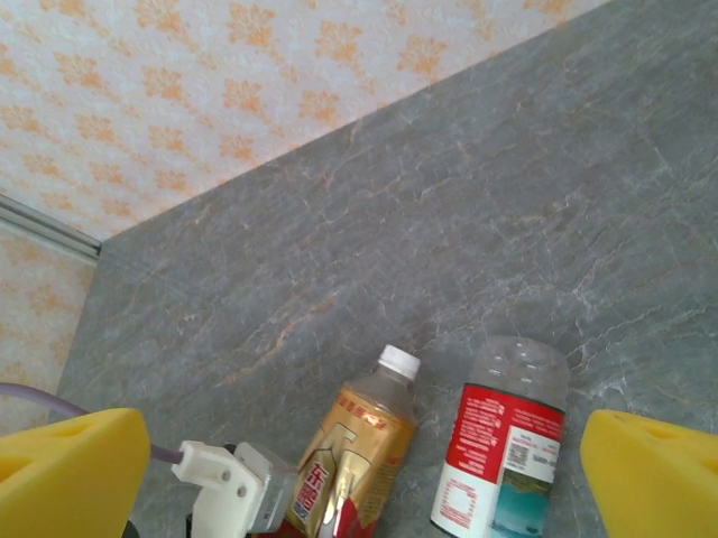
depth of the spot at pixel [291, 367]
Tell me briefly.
In this image, the depth of the spot at pixel [291, 367] is roughly 449 mm.
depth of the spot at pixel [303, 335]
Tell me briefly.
In this image, the depth of the spot at pixel [303, 335] is roughly 458 mm.
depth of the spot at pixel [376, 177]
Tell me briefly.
In this image, the depth of the spot at pixel [376, 177] is roughly 499 mm.
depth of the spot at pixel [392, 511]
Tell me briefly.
In this image, the depth of the spot at pixel [392, 511] is roughly 337 mm.
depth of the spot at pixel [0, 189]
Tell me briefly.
In this image, the depth of the spot at pixel [0, 189] is roughly 707 mm.
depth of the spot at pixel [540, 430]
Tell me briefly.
In this image, the depth of the spot at pixel [540, 430] is roughly 262 mm.
